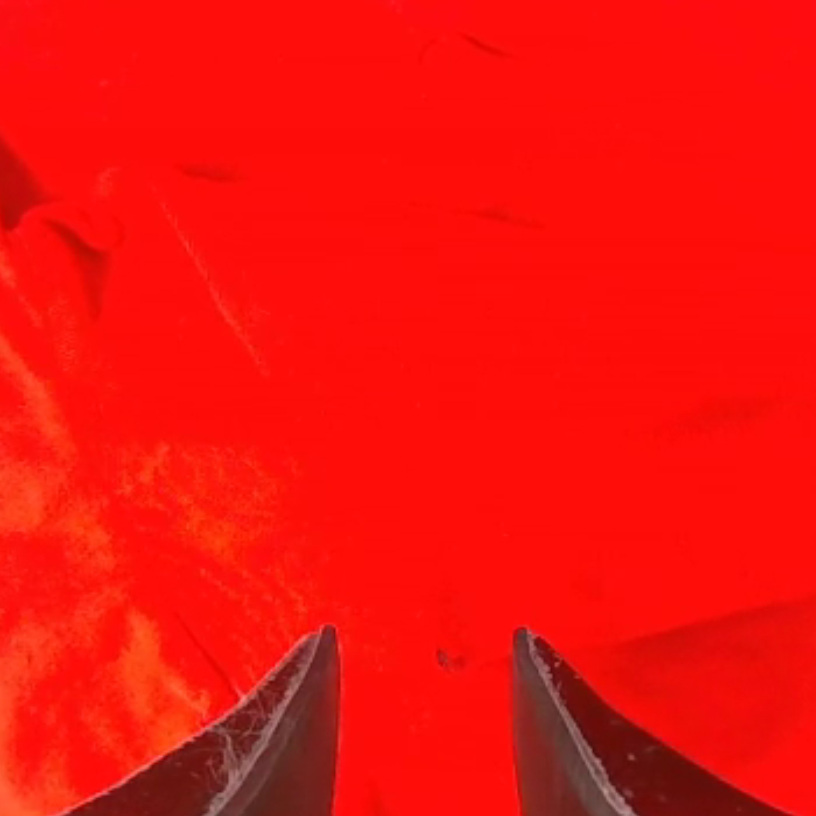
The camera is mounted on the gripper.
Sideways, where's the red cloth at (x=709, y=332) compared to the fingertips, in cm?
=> Just about 4.9 centimetres to the right.
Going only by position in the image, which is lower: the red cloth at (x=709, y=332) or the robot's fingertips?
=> In the image, the robot's fingertips appear lower than the red cloth at (x=709, y=332).
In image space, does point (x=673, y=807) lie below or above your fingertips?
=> Point (x=673, y=807) appears below the fingertips in the camera image.
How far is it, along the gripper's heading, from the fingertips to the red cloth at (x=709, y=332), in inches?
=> 1.8 inches ahead.
